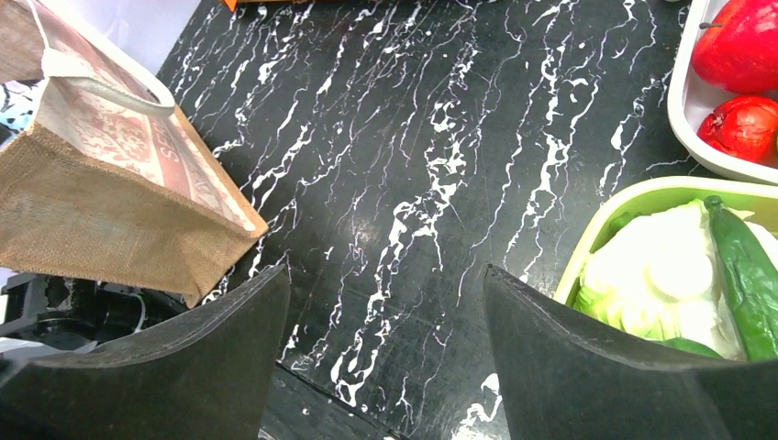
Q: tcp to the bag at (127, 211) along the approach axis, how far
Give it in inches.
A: 7.1 in
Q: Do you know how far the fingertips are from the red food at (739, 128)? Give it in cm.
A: 32.2 cm
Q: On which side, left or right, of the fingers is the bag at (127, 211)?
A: left
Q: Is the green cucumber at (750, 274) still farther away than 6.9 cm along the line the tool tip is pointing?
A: no
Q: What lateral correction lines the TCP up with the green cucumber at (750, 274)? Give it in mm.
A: 194 mm right
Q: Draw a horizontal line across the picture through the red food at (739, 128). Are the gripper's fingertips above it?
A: no
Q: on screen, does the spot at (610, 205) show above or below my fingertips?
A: above
